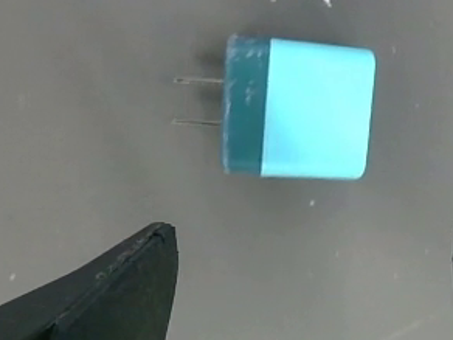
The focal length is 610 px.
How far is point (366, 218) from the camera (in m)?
0.213
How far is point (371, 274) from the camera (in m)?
0.216
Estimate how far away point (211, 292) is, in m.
0.215
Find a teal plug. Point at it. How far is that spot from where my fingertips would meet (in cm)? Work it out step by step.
Where the fingertips would meet: at (312, 237), depth ≈ 14.9 cm
Teal plug: at (295, 97), depth ≈ 17.8 cm
Ahead = object depth - fingertip depth = 17.8 - 14.9 = 2.9 cm
Right of the fingertips ≈ -0.5 cm
Down from the fingertips ≈ -3.7 cm
Straight-line distance = sqrt(ahead^2 + right^2 + down^2) = sqrt(2.9^2 + (-0.5)^2 + (-3.7)^2) = 4.7 cm
